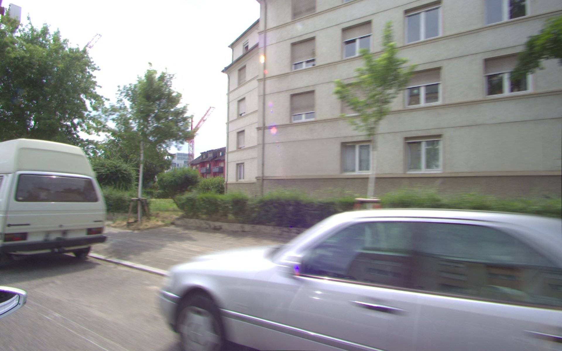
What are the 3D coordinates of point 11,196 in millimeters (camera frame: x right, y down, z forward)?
(-4823, 272, 5135)

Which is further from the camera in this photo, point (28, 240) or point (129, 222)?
point (129, 222)

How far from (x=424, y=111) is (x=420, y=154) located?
1.93 meters

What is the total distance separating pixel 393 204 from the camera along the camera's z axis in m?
7.33

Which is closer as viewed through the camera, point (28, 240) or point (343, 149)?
point (28, 240)

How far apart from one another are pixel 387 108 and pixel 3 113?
1928 centimetres

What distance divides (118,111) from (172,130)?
2.46 m

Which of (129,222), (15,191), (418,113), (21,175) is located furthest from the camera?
(418,113)

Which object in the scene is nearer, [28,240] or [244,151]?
[28,240]

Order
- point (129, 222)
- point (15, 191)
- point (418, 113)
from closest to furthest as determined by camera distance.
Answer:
1. point (15, 191)
2. point (129, 222)
3. point (418, 113)

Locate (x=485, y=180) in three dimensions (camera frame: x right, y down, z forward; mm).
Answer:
(8563, -14, 12069)

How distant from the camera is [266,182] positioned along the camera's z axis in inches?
704

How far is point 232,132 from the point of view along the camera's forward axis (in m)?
29.3

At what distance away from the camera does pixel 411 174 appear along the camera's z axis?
1349cm

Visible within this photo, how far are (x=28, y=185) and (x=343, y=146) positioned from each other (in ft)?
43.0

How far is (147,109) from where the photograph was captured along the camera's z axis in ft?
32.1

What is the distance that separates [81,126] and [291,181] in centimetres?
1459

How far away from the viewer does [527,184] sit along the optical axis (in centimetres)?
1136

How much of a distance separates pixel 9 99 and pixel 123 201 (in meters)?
8.18

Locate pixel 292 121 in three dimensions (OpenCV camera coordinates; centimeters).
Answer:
(69, -345, 1726)

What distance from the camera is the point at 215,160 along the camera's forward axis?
257 feet

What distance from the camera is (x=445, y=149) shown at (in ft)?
42.3

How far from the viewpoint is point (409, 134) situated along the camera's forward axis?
44.9 feet
